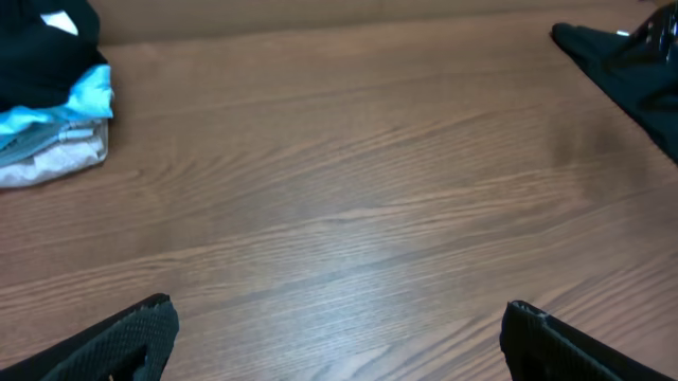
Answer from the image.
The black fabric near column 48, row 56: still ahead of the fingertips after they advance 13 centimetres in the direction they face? Yes.
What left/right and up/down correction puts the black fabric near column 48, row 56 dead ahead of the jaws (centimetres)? 30.4 centimetres left / 4.2 centimetres up.
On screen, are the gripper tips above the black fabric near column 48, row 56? No.
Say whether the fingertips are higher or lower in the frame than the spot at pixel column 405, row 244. Lower.
